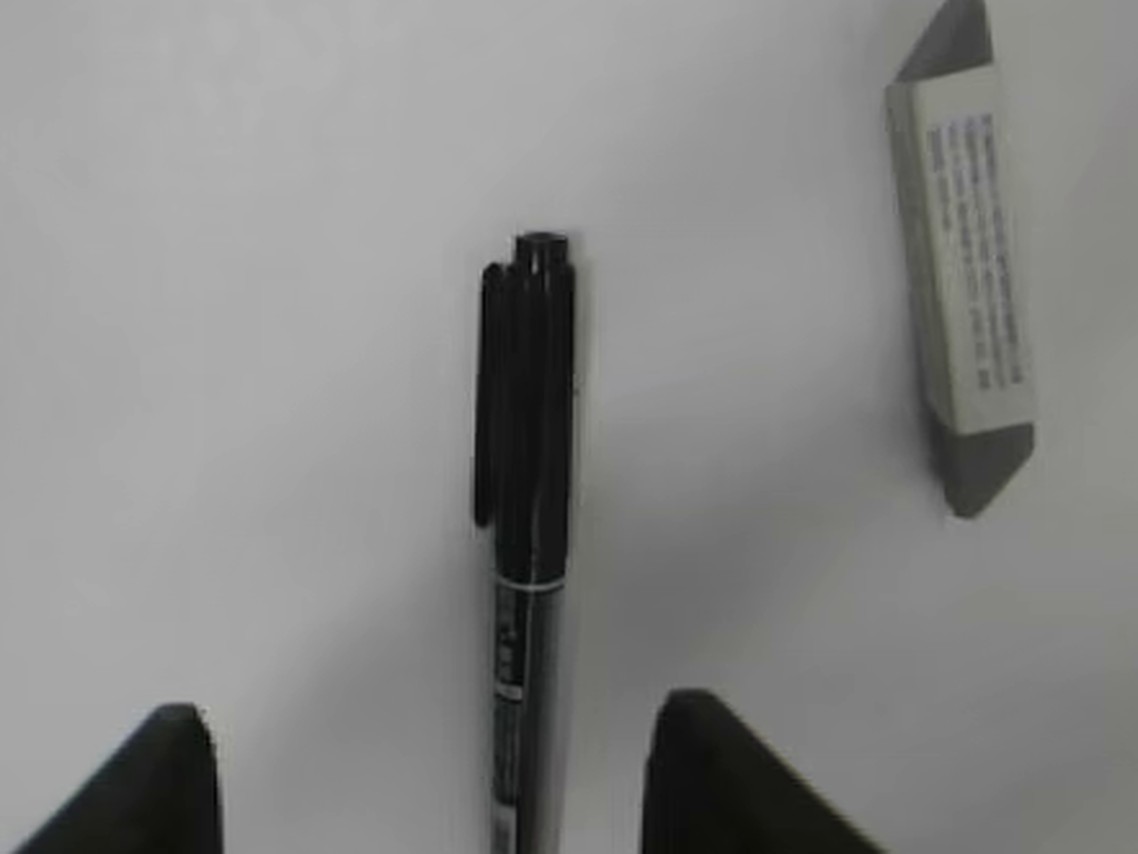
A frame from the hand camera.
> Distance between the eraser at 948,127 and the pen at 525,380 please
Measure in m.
0.058 m
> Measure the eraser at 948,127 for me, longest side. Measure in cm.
5.9 cm
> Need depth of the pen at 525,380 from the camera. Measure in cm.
16.9 cm
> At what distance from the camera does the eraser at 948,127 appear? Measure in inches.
5.8 in
